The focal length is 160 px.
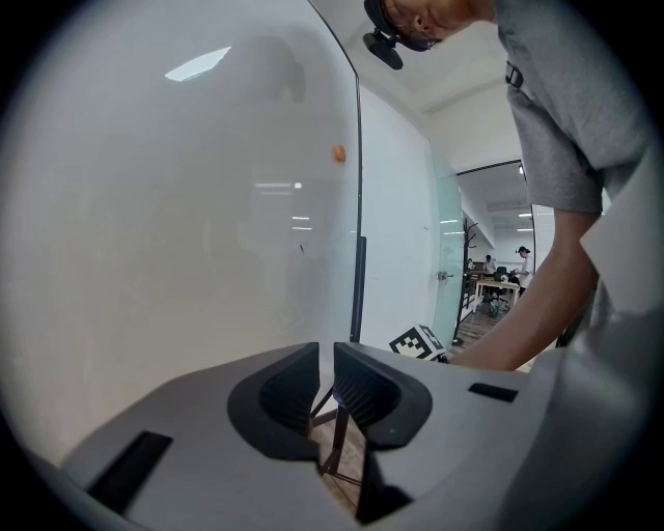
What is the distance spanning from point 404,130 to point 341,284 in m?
1.47

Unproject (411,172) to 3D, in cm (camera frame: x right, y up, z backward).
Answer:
(61.4, 72.3, -101.9)

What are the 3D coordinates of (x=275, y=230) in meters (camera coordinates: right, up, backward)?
(-0.054, 0.035, -0.145)

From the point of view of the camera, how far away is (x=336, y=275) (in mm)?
269

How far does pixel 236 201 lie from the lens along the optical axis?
106 mm

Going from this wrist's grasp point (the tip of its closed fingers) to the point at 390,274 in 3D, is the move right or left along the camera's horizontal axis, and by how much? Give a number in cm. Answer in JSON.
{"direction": "right", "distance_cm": 37.3}

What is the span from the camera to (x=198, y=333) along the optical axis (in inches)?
3.35

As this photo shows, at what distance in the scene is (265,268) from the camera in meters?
0.14

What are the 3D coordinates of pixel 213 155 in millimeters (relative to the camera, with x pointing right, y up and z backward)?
(-85, 80, -82)

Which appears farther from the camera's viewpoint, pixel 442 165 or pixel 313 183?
pixel 442 165

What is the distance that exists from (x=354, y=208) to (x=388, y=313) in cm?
87.9

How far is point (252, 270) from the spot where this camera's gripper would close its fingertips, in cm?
9.2

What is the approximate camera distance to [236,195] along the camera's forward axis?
0.10 metres

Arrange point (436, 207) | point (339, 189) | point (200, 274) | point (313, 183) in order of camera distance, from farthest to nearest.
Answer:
point (436, 207) → point (339, 189) → point (313, 183) → point (200, 274)

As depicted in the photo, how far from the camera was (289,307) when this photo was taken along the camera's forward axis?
0.558 feet

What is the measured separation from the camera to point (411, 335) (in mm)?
229

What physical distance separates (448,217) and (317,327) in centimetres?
187.5

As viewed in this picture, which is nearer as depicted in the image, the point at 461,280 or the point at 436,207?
the point at 436,207

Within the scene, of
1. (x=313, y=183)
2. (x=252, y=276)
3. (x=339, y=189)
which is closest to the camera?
(x=252, y=276)

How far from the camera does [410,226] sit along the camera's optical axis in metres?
1.04

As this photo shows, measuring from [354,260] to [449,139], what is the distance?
2.37 meters

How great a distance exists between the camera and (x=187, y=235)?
7.7cm

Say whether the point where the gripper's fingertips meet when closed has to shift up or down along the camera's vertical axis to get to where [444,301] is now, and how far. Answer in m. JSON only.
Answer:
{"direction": "down", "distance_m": 0.325}

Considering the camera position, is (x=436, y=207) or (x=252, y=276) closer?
(x=252, y=276)

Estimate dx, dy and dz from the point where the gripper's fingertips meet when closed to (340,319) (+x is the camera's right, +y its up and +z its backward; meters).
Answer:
(0.011, -0.051, -0.186)

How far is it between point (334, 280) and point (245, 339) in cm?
16.8

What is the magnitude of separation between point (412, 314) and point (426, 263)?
0.45 meters
